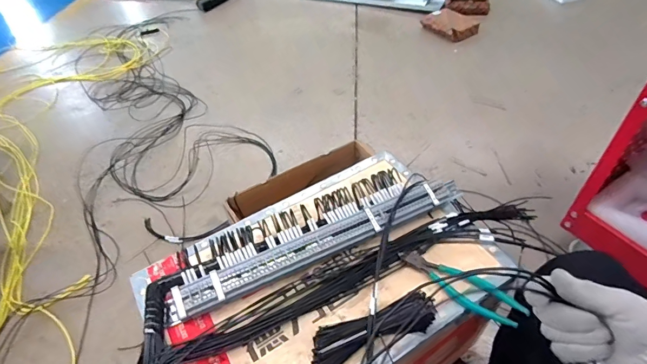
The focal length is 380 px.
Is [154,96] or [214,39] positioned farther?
[214,39]

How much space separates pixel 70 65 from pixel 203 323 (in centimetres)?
217.1

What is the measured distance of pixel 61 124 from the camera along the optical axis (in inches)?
67.18

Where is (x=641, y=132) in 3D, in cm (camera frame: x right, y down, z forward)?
(77.2, -12.0, 92.6)

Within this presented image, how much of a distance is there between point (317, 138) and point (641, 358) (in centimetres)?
123.5

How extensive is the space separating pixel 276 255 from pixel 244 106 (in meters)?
1.20

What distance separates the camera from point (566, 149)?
1.45m

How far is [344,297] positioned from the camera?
22.15 inches

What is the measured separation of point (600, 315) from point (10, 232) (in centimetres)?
153.4

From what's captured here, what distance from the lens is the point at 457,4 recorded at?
2205 mm

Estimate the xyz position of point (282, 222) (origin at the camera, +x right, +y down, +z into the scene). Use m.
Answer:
(-0.066, 0.064, 0.607)

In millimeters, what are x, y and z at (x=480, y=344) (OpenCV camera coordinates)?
(338, 349, 822)

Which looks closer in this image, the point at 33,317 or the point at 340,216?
the point at 340,216

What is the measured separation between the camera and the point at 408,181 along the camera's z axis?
27.49 inches

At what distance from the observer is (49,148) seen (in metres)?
1.57

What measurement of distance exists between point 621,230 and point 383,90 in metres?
1.05

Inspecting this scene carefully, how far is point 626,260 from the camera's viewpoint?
87.5cm

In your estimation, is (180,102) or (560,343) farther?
(180,102)

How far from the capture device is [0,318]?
102.6cm

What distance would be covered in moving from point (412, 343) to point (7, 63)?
2759mm

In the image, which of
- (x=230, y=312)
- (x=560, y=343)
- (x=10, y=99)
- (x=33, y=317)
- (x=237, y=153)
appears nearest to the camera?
(x=560, y=343)

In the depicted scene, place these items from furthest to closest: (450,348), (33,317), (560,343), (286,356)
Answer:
(33,317), (450,348), (286,356), (560,343)

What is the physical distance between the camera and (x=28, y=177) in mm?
1434
